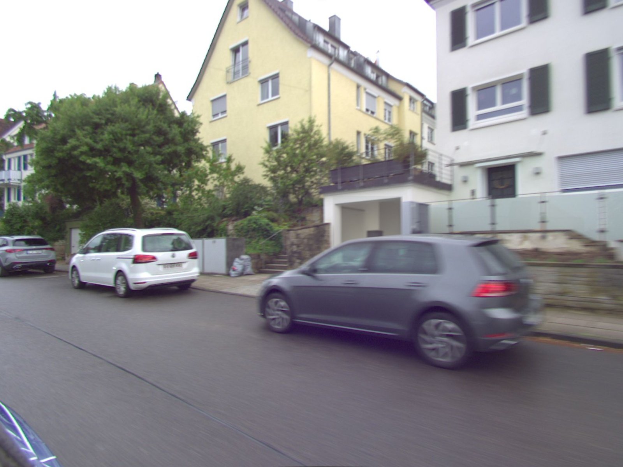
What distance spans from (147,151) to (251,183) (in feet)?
18.1

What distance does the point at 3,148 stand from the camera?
1759 inches

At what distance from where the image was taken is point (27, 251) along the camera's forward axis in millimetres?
16254

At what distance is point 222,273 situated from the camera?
13.5 metres

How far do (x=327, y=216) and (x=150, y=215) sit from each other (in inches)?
474

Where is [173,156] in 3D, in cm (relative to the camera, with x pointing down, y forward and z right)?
(-363, 1900, -664)

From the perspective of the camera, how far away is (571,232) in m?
9.09

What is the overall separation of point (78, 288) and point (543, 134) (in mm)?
14652

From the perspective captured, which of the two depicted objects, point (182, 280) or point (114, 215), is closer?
point (182, 280)

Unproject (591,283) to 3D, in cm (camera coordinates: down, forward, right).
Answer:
(82, 637, 471)

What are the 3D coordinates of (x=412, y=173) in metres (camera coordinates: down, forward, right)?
(-1.78, 11.72, 3.07)

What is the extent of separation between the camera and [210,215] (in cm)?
1654

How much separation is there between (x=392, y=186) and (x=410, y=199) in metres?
2.40

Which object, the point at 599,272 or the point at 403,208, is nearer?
the point at 599,272

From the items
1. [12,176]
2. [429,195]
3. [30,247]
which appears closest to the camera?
[429,195]

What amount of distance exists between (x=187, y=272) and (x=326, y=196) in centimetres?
870

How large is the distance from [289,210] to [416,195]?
259 inches

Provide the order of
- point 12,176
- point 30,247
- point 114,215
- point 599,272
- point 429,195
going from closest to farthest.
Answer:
point 599,272, point 429,195, point 30,247, point 114,215, point 12,176

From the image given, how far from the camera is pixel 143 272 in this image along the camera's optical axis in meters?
9.37

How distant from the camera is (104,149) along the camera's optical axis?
56.8 feet

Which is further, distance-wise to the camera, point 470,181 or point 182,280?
point 470,181

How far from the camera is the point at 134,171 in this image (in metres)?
17.0

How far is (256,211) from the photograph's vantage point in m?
15.9
